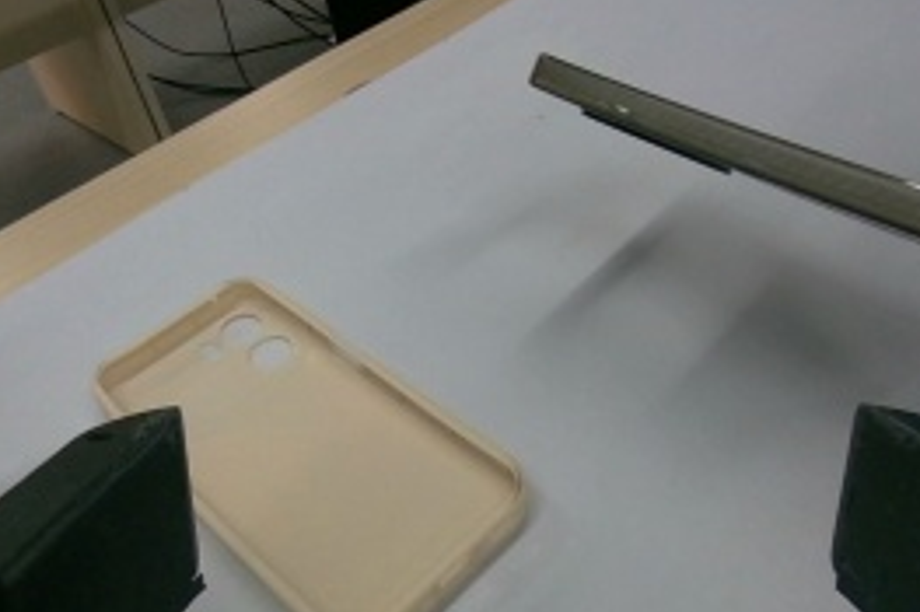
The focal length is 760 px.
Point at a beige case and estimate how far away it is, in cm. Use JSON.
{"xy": [358, 498], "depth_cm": 25.3}
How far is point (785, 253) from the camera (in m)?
0.316
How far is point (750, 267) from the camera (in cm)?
31.1
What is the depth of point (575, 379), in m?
0.280
